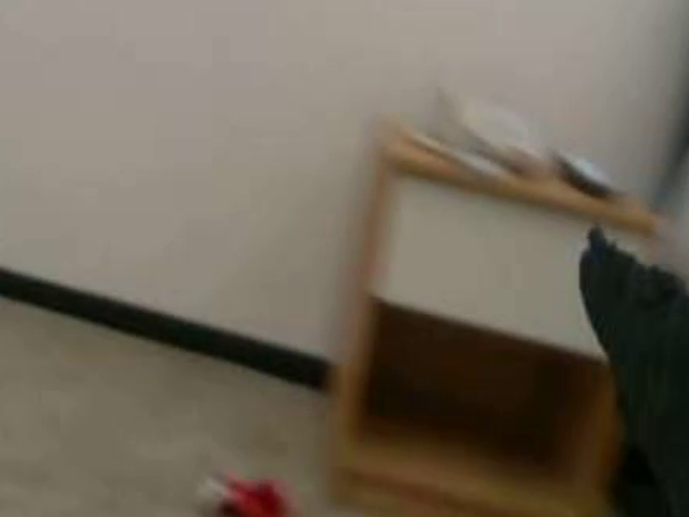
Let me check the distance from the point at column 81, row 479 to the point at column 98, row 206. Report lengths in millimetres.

Approximately 523 mm.

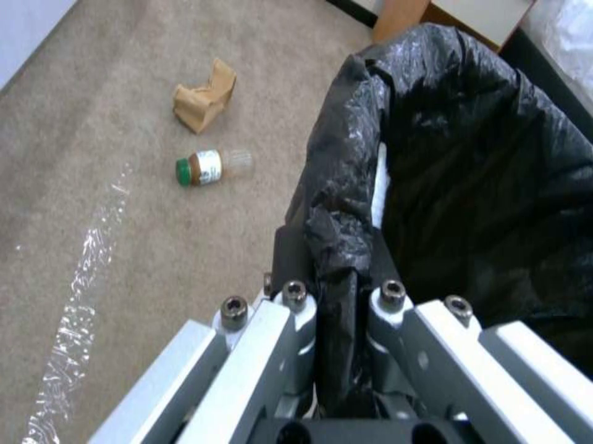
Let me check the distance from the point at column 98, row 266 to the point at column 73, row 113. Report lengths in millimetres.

Approximately 283 mm.

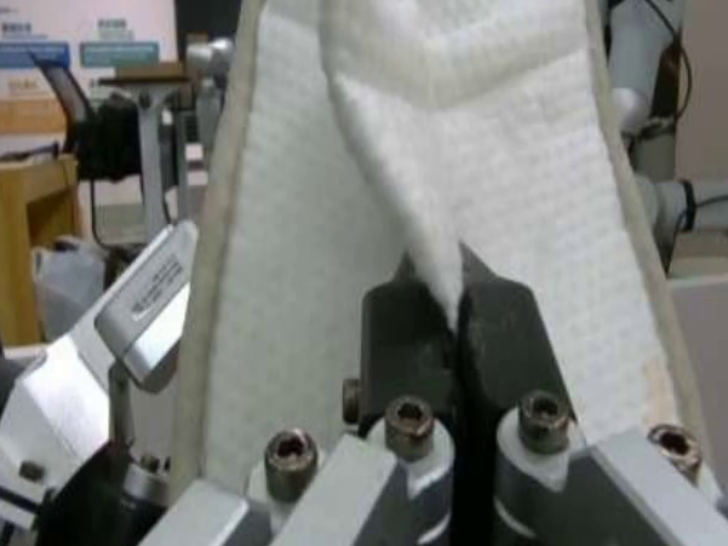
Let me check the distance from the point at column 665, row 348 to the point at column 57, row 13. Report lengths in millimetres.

Approximately 6348 mm.

